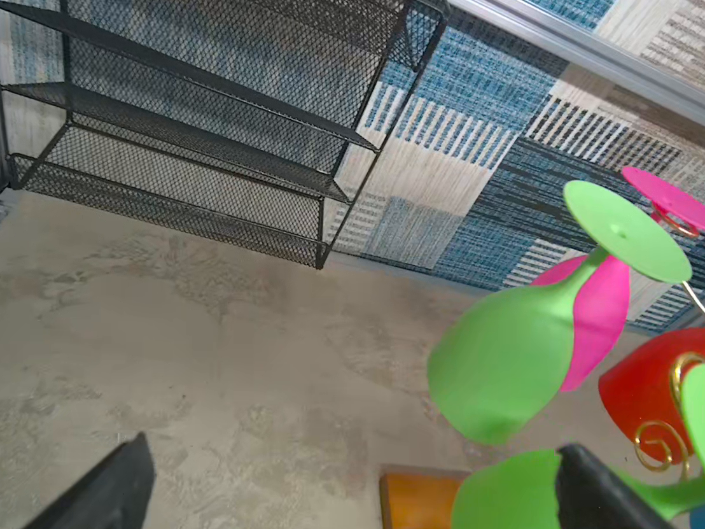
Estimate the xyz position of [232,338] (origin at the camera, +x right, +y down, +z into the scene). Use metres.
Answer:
(-0.139, 0.077, 0.502)

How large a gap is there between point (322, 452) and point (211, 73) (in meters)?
0.404

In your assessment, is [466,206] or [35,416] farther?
[466,206]

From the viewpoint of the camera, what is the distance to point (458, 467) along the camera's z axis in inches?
20.09

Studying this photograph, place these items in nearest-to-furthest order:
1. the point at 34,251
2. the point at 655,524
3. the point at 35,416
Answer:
1. the point at 655,524
2. the point at 35,416
3. the point at 34,251

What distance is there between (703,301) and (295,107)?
874mm

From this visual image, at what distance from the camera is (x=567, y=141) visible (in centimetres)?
58.8

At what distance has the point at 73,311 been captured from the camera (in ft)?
1.480

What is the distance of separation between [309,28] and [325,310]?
326mm

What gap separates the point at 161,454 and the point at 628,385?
414 millimetres

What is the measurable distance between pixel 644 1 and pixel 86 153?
660 mm

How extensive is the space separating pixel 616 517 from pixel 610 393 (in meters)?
0.369

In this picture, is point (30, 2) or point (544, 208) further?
point (544, 208)

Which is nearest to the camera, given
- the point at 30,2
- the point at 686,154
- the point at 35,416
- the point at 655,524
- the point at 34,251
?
the point at 655,524

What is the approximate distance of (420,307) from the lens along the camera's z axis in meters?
0.655

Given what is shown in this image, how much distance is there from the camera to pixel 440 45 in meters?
0.486

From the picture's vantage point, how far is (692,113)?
0.505 m

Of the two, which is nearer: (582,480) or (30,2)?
(582,480)

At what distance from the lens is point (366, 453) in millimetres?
478

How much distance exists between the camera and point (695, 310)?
85.7cm

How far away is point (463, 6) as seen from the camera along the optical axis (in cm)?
41.1

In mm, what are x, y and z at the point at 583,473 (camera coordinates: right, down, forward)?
(45, 38, 87)

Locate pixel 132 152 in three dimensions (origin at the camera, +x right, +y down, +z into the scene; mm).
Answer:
(-264, -127, 502)
